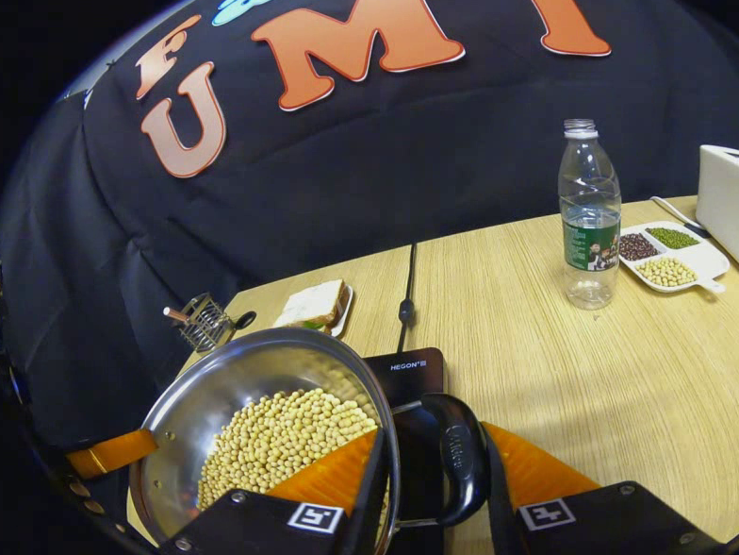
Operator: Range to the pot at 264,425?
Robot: 21.6cm
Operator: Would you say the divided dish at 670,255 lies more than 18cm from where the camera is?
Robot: Yes
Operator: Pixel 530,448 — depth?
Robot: 9.2cm
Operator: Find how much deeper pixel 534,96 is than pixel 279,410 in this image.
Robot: 16.9cm
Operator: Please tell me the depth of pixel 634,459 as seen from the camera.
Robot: 12.0cm
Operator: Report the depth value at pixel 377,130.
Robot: 50.0cm
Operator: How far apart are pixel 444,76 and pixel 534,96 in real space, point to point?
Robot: 16.9cm
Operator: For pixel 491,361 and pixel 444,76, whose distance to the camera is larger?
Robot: Pixel 444,76
